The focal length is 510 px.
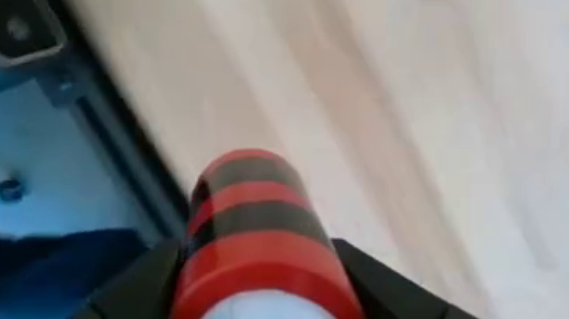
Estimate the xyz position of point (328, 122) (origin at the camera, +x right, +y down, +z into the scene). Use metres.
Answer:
(0.017, -0.015, 0.213)

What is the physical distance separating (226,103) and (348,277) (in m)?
0.140

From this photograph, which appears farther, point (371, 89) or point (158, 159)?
point (158, 159)

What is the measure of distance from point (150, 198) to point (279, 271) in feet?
0.545

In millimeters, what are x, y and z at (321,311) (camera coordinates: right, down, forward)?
(5, 22, 72)

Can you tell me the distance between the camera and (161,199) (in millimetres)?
228

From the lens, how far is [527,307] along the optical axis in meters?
0.234

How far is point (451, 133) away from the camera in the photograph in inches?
8.30

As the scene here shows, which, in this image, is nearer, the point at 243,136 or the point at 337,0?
the point at 337,0

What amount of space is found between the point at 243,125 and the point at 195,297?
149mm

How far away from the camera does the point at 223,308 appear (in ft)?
0.230

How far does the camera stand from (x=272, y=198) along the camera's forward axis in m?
0.098

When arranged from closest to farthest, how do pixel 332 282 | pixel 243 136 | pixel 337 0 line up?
pixel 332 282, pixel 337 0, pixel 243 136

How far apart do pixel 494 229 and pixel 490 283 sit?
26 millimetres

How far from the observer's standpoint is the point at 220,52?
0.207 meters

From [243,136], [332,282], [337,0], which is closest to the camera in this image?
[332,282]

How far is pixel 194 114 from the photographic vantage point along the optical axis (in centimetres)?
21.7

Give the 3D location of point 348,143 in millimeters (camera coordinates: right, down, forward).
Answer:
(25, -6, 216)

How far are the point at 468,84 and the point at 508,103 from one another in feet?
0.054

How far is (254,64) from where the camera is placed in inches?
8.17

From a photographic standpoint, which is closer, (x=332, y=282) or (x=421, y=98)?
(x=332, y=282)

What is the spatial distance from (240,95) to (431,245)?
104mm

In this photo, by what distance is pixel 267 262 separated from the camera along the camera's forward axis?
7.4 cm
